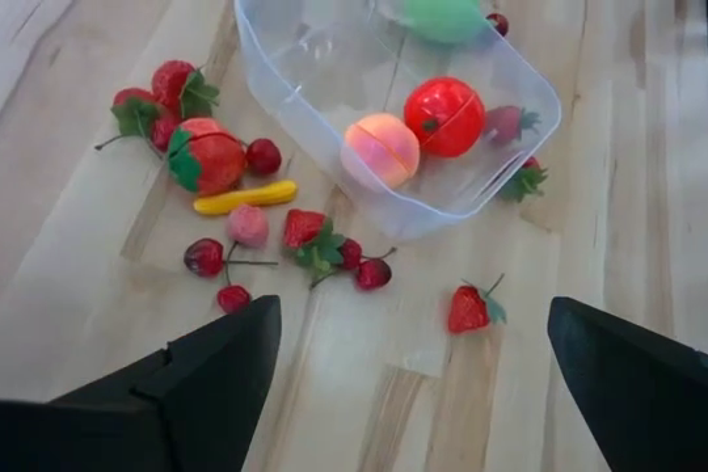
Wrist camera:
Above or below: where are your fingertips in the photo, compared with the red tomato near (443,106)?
below
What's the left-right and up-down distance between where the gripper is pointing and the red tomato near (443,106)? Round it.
right: 3 cm / up: 4 cm
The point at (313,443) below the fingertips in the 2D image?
yes
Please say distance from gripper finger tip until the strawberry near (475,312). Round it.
approximately 19 cm
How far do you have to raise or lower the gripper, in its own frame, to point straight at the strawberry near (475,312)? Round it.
down: 9 cm
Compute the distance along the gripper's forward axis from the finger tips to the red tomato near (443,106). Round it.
approximately 22 cm
